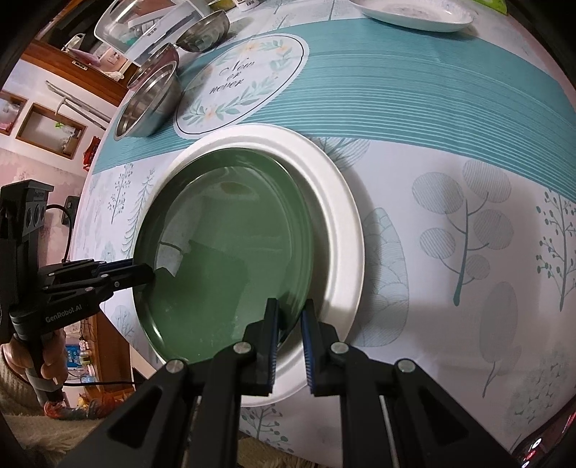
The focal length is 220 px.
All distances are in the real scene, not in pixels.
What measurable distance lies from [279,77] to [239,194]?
0.144 metres

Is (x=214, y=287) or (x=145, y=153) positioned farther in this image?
(x=145, y=153)

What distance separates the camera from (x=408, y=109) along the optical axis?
126mm

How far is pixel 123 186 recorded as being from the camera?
0.882 ft

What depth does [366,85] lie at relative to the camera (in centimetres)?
14.1

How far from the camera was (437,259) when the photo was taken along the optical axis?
0.110 m

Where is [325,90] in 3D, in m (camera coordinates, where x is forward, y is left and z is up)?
(0.155, -0.032, 0.138)

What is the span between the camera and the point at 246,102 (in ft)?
0.616

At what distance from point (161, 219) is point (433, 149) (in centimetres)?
23.2

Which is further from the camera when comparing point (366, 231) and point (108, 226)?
point (108, 226)

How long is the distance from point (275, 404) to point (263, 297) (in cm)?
8.7

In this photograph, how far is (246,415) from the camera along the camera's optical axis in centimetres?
14.1

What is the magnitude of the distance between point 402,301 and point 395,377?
0.065m

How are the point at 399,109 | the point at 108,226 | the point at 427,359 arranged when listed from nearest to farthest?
the point at 427,359 < the point at 399,109 < the point at 108,226

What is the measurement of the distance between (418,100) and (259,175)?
14.2cm

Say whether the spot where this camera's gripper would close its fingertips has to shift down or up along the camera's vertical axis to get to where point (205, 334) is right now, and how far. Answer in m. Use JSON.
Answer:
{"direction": "down", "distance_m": 0.027}

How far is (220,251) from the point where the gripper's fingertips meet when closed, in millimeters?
64

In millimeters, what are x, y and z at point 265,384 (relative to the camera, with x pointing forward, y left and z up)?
(63, 8, -45)

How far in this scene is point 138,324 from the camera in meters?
0.206

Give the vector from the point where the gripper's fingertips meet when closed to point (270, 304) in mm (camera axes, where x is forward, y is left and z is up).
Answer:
(-19, 11, 8)

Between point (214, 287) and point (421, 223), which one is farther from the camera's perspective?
point (214, 287)

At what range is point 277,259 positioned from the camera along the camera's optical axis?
130 millimetres

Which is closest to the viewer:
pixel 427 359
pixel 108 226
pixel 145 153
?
pixel 427 359

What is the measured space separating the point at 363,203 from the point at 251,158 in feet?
0.266

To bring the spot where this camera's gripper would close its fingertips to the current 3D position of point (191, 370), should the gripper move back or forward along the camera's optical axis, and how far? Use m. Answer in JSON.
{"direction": "back", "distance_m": 0.063}

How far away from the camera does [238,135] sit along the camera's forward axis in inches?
6.21

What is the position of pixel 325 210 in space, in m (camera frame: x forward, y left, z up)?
(0.124, -0.021, 0.022)
